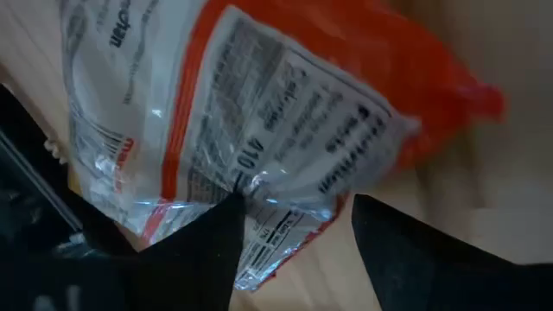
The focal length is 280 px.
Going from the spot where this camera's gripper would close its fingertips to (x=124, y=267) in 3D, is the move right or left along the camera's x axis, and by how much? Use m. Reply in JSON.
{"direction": "left", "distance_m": 0.029}

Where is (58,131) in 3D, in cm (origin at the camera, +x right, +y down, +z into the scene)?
(-12.8, -1.5, 16.0)

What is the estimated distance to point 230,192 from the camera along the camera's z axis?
0.337 feet

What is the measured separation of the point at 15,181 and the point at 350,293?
224 mm

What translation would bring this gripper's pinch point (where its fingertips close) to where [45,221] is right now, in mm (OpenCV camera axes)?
(-177, 26, 88)

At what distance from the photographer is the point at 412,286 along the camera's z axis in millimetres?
69

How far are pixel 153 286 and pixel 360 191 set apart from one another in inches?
3.06

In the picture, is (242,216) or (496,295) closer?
(496,295)

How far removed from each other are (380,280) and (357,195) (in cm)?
2.9

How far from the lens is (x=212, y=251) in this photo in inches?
2.60

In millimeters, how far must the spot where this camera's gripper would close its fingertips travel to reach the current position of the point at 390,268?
39

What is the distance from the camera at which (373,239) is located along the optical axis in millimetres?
88

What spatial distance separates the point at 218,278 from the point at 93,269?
41 millimetres

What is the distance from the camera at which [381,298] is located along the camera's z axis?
0.277 ft

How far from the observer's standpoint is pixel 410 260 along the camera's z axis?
0.069m

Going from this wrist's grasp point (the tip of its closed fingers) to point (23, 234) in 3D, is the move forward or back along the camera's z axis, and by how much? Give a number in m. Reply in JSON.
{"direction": "forward", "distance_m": 0.097}

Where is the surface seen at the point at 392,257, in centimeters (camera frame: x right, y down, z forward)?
(3.2, 2.7, 7.7)

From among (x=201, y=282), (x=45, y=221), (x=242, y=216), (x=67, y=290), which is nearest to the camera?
(x=67, y=290)

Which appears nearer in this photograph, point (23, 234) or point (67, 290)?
point (67, 290)

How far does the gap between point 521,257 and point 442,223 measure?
3.1 cm

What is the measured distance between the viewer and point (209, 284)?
0.210ft

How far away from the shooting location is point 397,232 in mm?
74

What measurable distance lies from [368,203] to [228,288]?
0.169ft

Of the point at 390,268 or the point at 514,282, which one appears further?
the point at 390,268

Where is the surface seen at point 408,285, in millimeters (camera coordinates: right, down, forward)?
(33, 32, 70)

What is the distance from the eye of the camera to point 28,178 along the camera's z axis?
0.183 metres

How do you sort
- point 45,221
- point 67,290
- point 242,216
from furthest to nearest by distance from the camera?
1. point 45,221
2. point 242,216
3. point 67,290
